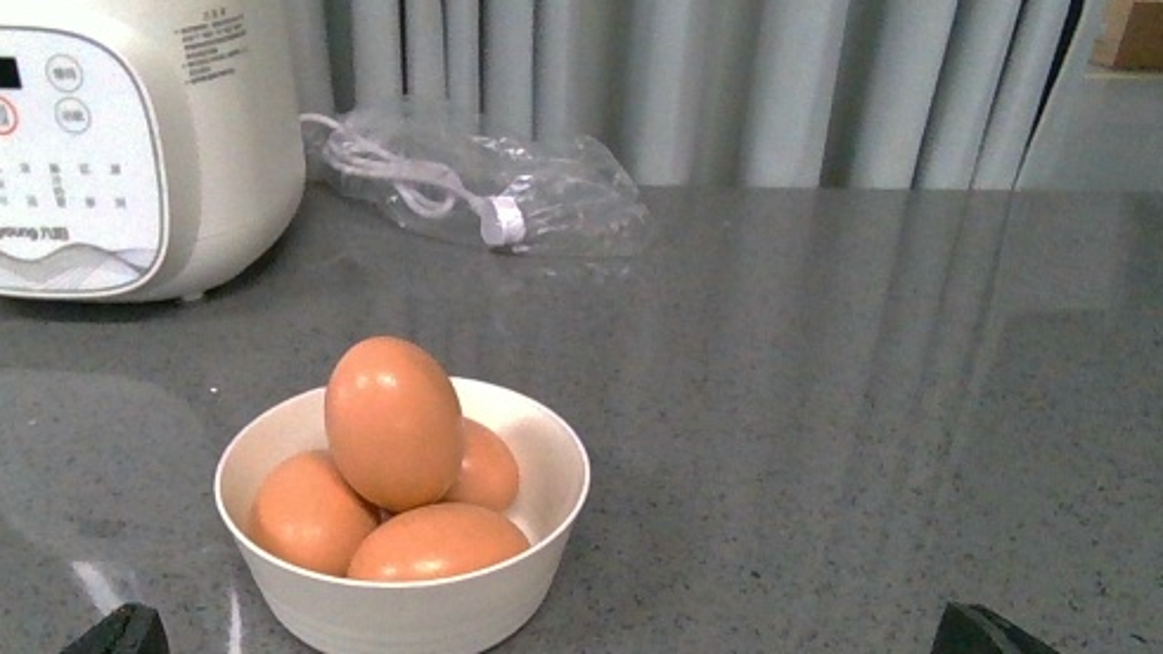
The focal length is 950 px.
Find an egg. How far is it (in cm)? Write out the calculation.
Location: (392, 401)
Edges: (394, 337), (394, 510)
Span in pixels = 510 - 337 = 173 px
Actual span ~ 5.4 cm
Depth = focal length * actual span / span in pixels = 950 * 5.4 / 173 = 29.7 cm
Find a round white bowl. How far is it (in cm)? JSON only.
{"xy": [365, 622], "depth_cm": 27.0}
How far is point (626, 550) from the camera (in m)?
0.340
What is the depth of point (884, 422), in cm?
41.5
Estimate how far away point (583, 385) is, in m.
0.448
